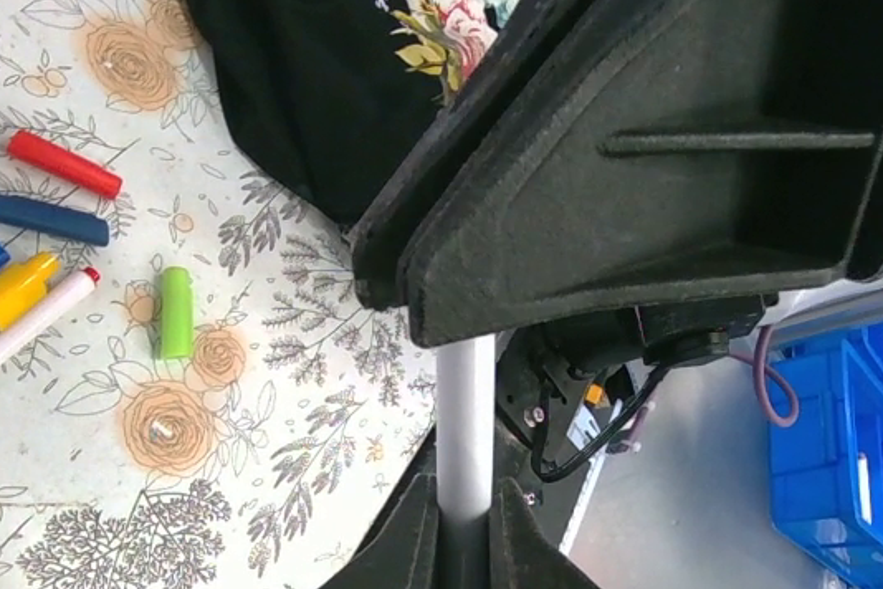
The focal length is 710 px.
The range from the camera to the pen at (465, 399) is 112 millimetres.
